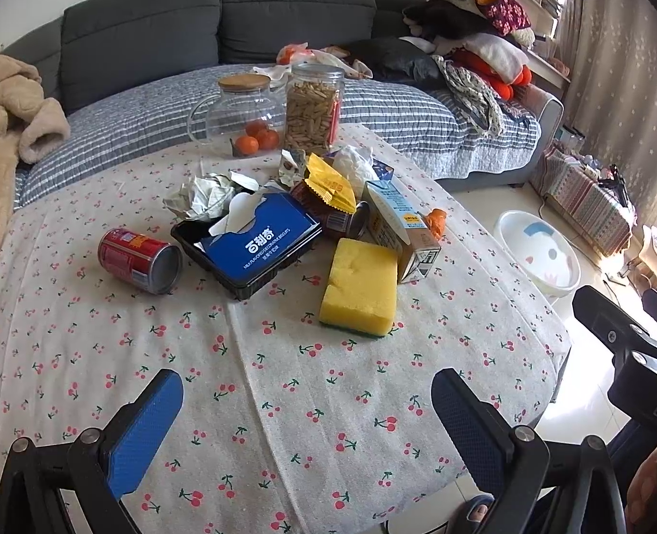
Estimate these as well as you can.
What's the distance from my viewpoint to the spot at [170, 254]? Say it as you would aloud.
twenty-five centimetres
Find the distance between the spot at [171, 300] and the camera. Say it as you would aloud.
twenty-five centimetres
Tell me whether the spot at [492, 127] is closer to the camera than the spot at [375, 225].
nope
depth from camera for the spot at [474, 250]
Say it as you would aloud.
thirty-five centimetres
how far away is the spot at [308, 151] from the camera in this shot
Say it as you would aloud.
forty-six centimetres
Compute the norm of the vector from the spot at [462, 349] to the spot at [308, 151]. Say it as you would aloud.
thirty-eight centimetres
